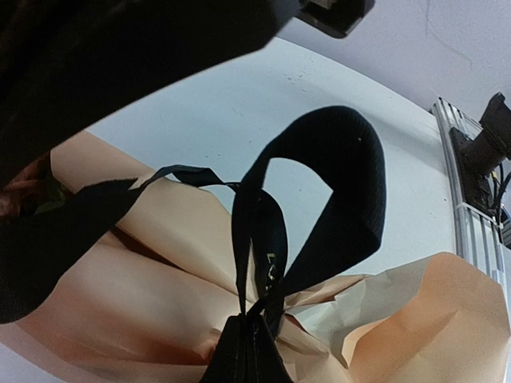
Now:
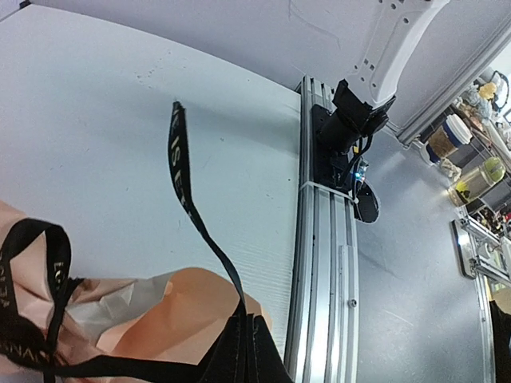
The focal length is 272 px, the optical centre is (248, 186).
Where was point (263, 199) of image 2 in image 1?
[427, 216]
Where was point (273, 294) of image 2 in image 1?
hidden
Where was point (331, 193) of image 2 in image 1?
[480, 216]
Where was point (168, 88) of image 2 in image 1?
[321, 93]
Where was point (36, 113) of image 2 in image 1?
[180, 97]
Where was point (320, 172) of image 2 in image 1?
[471, 194]
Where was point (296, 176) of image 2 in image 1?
[449, 197]
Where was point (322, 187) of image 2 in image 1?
[473, 209]
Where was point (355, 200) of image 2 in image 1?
[500, 226]
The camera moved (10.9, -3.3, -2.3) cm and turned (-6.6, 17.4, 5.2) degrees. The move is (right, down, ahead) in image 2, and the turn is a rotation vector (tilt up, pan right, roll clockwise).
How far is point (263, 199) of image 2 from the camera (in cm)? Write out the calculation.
Same point in image 1: (427, 216)
Lens distortion: too large to triangulate
Depth by eye ≈ 36.9 cm
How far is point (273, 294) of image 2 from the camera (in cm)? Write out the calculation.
Same point in image 1: hidden, so can't triangulate
Depth by eye ≈ 29.9 cm
